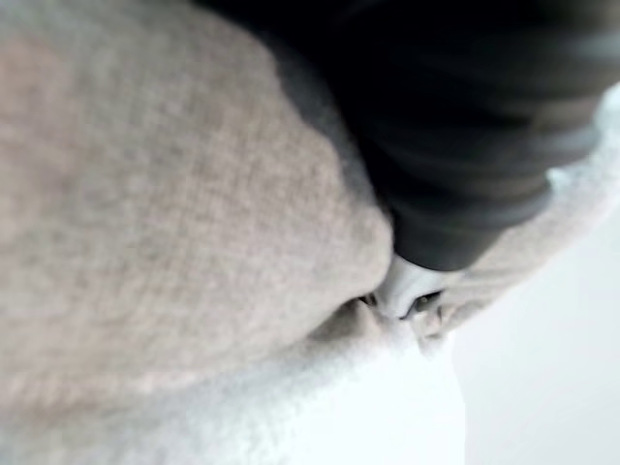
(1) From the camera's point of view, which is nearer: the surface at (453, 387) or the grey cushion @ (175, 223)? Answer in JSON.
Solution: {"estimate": "grey cushion @ (175, 223)"}
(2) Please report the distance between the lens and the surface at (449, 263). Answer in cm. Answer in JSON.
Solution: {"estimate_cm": 7.5}
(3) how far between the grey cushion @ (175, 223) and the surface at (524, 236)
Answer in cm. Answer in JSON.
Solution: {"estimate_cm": 9.1}
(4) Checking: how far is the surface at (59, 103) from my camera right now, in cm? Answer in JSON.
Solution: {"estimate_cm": 4.2}
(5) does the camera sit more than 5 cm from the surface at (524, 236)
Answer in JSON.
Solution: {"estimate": true}
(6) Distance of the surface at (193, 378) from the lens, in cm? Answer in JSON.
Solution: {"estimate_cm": 6.3}
